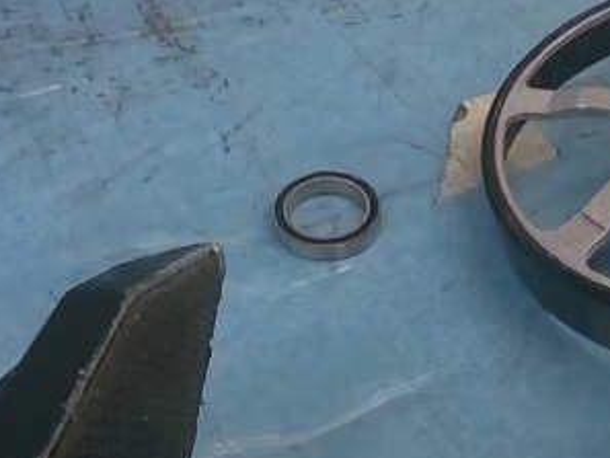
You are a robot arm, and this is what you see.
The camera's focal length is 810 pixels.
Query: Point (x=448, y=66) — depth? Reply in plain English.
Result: That's 19.0 cm.
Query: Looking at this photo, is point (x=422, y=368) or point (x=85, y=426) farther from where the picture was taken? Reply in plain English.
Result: That would be point (x=422, y=368).
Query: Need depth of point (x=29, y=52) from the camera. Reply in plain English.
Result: Around 20.3 cm.
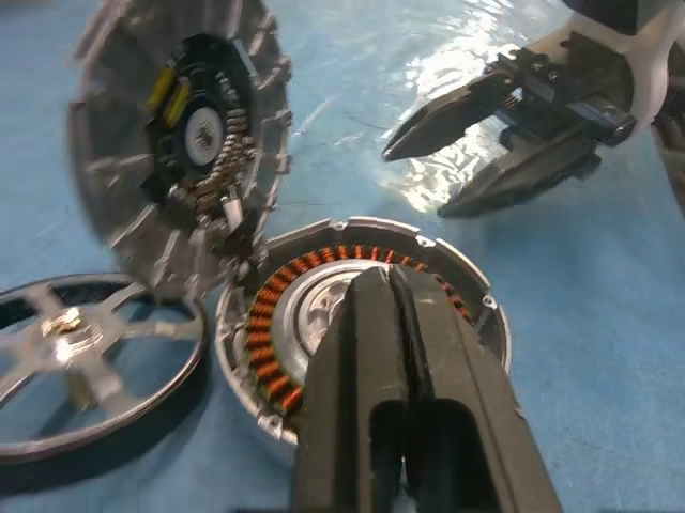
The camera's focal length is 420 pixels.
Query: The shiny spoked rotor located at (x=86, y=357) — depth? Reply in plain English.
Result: That's 13.0 cm.
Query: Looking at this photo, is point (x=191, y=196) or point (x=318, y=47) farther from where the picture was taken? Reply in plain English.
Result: That would be point (x=318, y=47).
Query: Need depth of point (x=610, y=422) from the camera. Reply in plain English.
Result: Around 15.7 cm.
